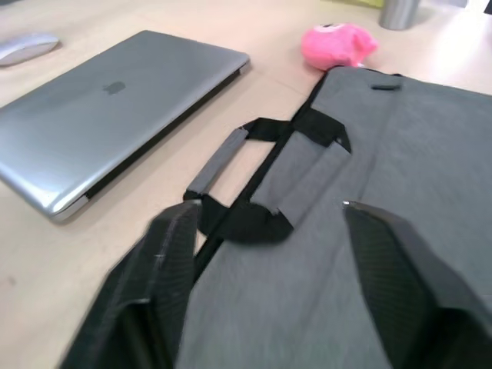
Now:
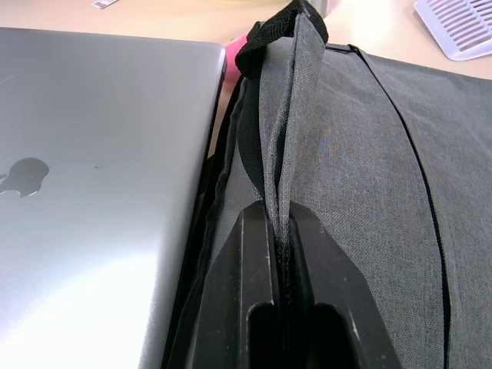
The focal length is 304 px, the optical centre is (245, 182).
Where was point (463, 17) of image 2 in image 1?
out of view
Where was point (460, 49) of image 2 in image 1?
out of view
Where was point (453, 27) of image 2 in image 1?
out of view
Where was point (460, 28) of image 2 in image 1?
out of view
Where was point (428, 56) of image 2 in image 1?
out of view
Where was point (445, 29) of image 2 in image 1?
out of view
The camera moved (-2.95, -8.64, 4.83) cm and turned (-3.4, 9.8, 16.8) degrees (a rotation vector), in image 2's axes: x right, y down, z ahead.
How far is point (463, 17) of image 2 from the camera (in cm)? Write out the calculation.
Same point in image 1: out of view, so can't triangulate
Depth ≈ 36.8 cm
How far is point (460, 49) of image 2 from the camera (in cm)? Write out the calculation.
Same point in image 1: out of view, so can't triangulate
Depth ≈ 34.3 cm
